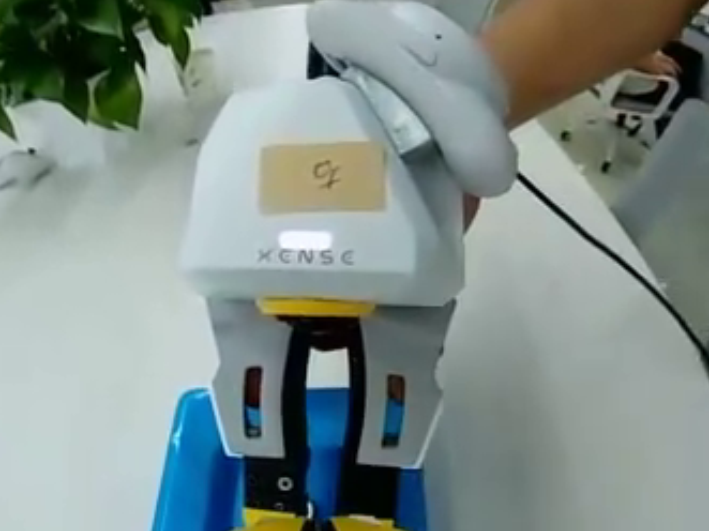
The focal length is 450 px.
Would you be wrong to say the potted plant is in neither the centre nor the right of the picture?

no

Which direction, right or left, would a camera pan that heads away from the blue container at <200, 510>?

right

